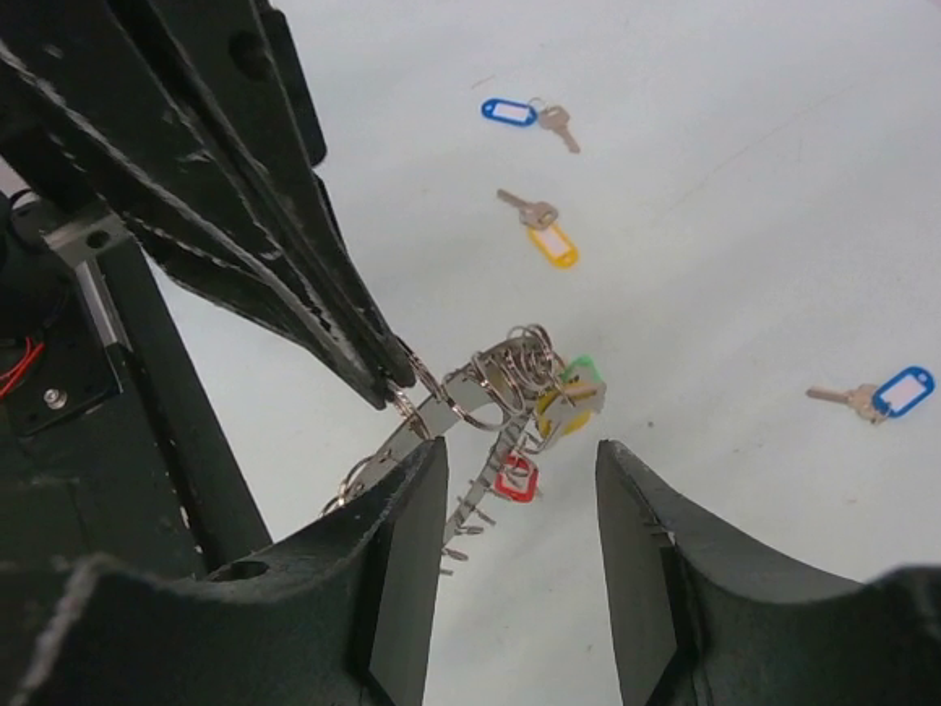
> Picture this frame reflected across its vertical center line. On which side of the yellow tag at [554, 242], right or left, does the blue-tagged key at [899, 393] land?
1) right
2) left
2) left
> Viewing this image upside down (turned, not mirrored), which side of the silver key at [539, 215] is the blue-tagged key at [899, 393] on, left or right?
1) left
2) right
1) left
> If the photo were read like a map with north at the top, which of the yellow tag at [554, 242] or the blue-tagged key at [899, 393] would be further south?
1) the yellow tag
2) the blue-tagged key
2) the blue-tagged key
